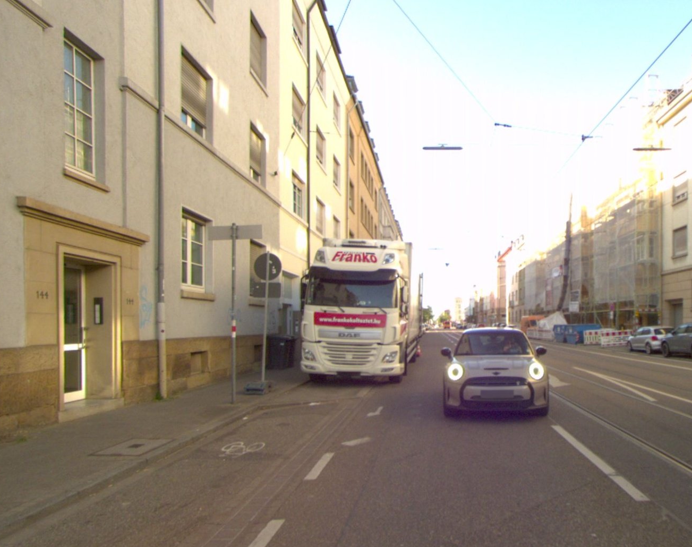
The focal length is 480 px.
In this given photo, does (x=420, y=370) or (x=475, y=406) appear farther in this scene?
(x=420, y=370)

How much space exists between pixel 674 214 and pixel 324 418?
2780cm

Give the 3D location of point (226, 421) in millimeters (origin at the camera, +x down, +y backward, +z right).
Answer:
(2421, -8224, -1801)

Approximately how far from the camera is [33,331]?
7.40 m

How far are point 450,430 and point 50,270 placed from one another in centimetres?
602

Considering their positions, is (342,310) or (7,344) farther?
(342,310)

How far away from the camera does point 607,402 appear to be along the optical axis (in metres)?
8.53

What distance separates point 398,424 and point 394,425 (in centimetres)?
8

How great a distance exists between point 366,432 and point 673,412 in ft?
17.8

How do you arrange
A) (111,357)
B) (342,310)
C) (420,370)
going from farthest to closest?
(420,370)
(342,310)
(111,357)

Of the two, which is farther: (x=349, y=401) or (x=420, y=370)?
(x=420, y=370)

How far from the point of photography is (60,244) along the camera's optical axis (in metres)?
7.99

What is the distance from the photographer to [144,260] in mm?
9925

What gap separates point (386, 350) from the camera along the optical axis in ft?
37.7

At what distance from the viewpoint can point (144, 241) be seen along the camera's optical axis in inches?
392

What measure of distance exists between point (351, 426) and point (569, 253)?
131 ft

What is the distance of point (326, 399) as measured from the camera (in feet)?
35.9

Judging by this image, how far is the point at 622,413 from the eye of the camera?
7466 mm

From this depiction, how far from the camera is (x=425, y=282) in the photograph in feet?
70.8

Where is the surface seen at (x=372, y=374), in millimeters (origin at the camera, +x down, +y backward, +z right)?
(2391, -11406, 720)

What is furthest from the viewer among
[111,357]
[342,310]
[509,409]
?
[342,310]

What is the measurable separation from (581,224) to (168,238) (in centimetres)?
3738

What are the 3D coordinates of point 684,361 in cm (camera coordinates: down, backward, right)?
(365, -1771, 1446)
